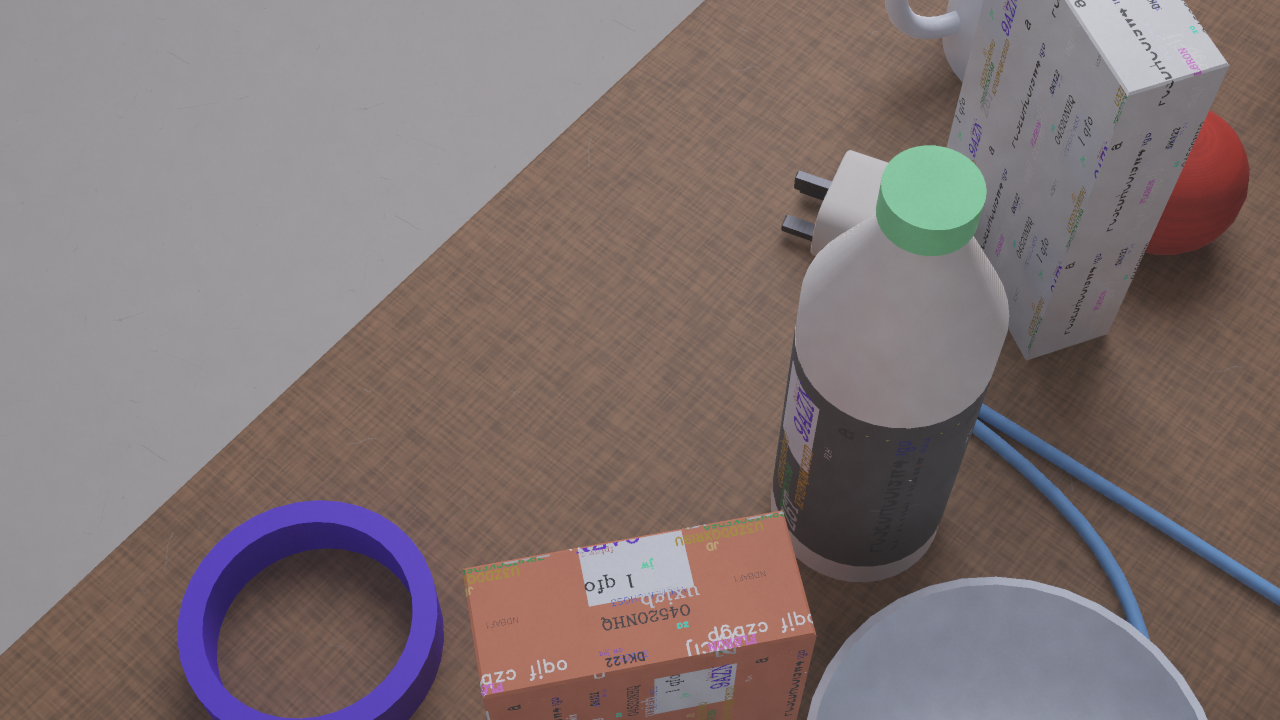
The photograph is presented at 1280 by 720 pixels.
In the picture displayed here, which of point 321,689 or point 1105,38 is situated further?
point 321,689

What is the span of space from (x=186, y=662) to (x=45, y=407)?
1.25m

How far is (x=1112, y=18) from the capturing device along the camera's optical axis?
1.840 ft

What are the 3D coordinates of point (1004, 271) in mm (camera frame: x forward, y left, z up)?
(684, -149, 36)

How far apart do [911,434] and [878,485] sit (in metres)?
0.04

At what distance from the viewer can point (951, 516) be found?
25.79 inches

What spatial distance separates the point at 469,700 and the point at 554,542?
0.07 metres

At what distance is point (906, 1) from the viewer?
2.381 feet

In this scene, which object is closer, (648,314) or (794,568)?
(794,568)

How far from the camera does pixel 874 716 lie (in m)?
0.60

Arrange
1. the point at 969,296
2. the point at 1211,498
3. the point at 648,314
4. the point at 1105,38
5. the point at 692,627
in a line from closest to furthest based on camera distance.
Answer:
the point at 692,627, the point at 969,296, the point at 1105,38, the point at 1211,498, the point at 648,314

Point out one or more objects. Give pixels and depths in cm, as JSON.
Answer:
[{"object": "box", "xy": [1078, 149], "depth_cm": 58.9}, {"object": "bottle", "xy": [889, 371], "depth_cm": 51.3}]

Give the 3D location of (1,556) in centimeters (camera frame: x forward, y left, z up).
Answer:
(166.9, 63.5, -19.5)

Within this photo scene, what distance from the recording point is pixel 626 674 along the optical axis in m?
0.46

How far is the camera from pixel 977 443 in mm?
671

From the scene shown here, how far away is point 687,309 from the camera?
0.70 m

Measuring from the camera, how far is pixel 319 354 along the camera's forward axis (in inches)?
70.37

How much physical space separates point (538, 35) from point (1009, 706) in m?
1.52
